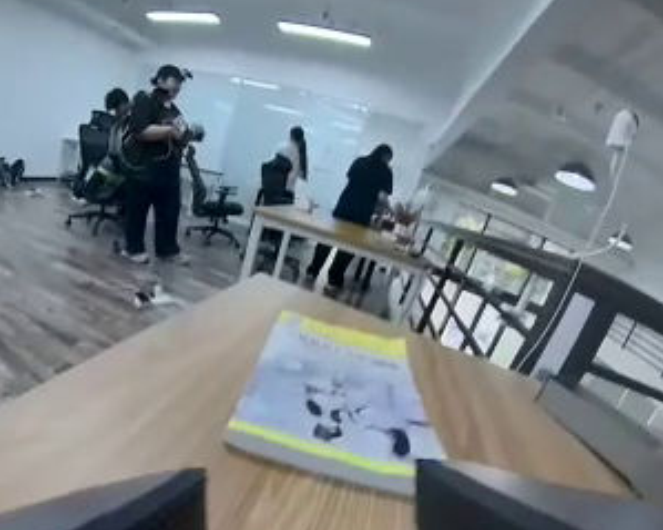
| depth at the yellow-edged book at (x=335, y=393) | 0.32 meters |
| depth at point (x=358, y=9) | 4.17 meters |
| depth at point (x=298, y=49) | 4.91 meters |
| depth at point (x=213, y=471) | 0.20 meters |
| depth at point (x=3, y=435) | 0.15 meters |
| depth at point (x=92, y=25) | 3.90 meters |
